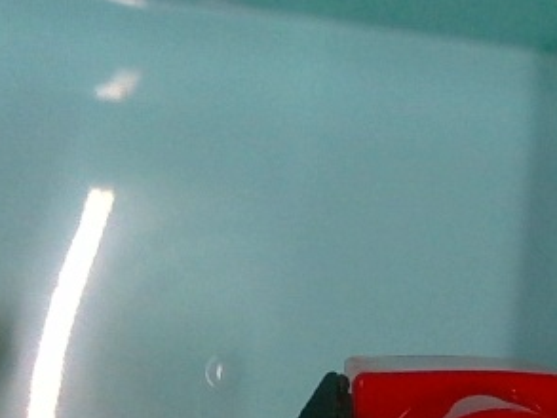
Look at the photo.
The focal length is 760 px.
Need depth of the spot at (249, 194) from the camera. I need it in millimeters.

234 mm

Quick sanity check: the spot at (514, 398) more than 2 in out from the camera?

yes

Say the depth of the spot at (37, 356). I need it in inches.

8.9 in

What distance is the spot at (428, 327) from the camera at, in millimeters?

214 mm

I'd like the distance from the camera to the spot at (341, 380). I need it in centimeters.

9.6 cm

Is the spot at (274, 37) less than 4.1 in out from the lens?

no

